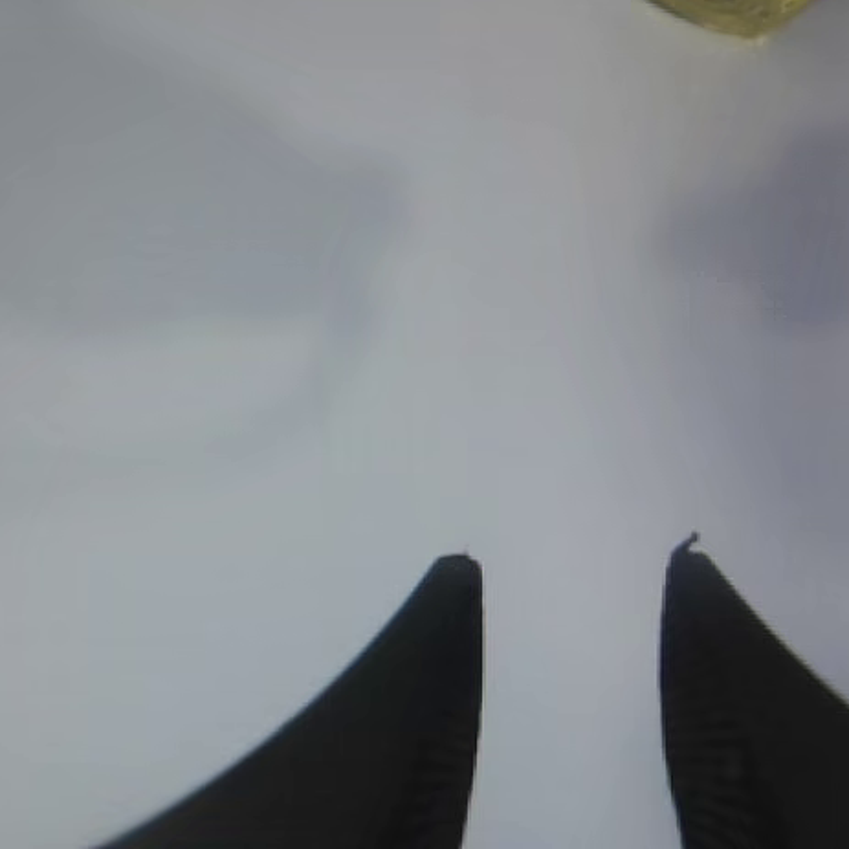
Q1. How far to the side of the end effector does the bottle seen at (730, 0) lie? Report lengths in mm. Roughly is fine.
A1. Right: 50 mm

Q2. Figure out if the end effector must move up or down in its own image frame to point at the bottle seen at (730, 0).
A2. Up

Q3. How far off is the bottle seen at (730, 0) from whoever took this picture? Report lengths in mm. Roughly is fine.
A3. 282 mm

